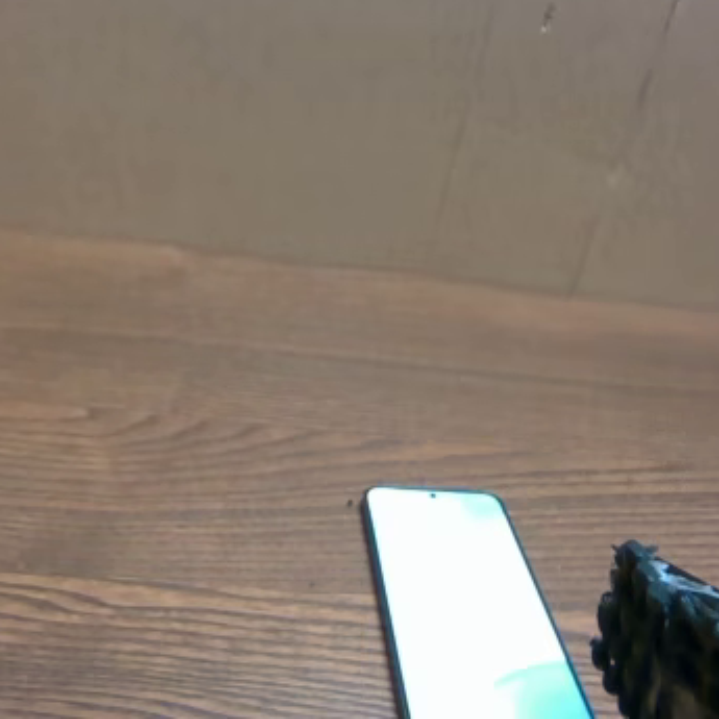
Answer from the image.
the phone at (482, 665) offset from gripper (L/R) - right 7.7 cm
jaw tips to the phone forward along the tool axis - 11.9 cm
